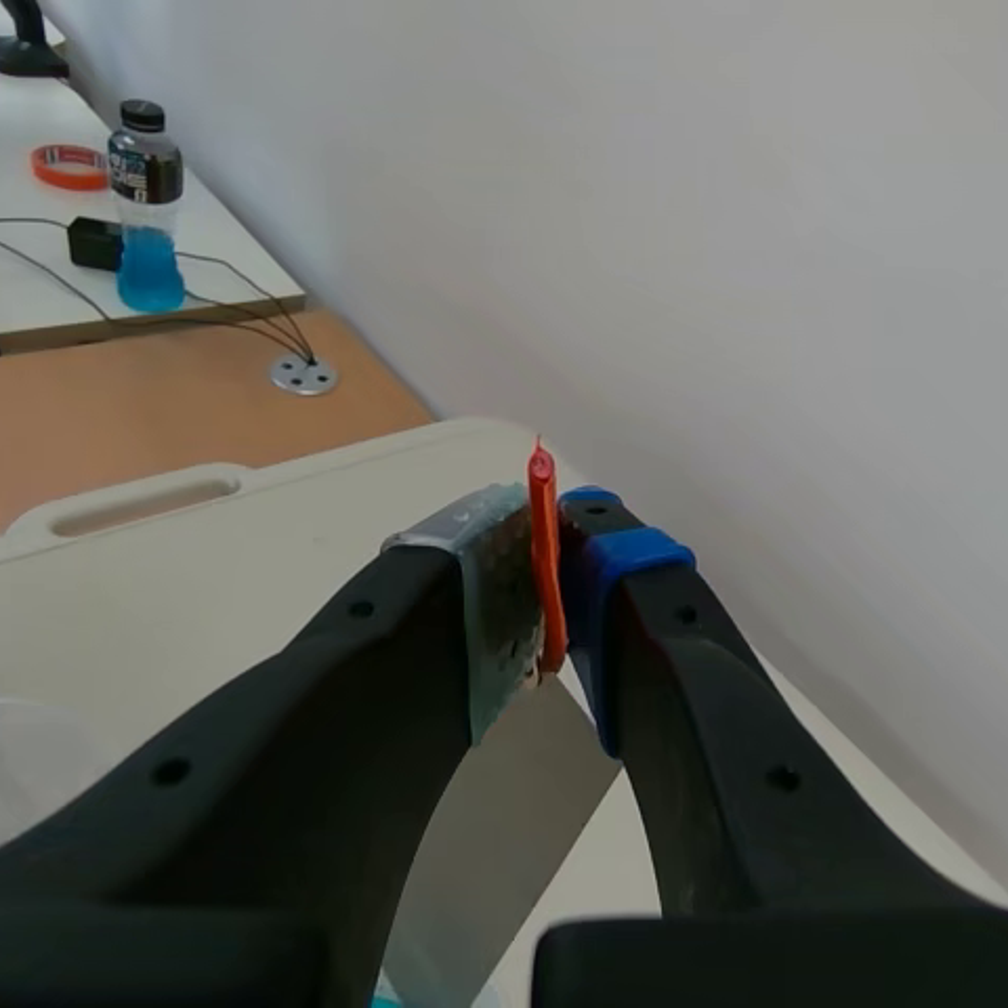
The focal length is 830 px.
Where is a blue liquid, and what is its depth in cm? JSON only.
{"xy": [150, 284], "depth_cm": 91.7}
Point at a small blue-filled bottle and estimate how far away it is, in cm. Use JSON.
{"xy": [145, 166], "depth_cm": 81.5}
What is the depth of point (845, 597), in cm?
66.3
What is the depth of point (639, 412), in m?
0.755
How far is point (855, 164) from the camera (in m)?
0.555
